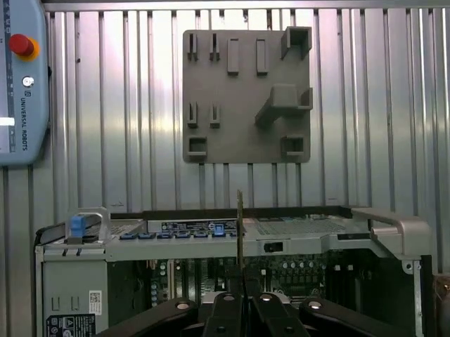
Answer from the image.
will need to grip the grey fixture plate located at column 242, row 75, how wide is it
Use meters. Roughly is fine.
Roughly 0.20 meters.
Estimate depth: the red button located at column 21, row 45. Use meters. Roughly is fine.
Roughly 0.40 meters.
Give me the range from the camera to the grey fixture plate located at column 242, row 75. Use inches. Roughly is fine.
Roughly 18 inches.
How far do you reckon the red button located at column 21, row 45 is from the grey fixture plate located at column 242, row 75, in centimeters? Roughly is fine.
Roughly 33 centimeters.
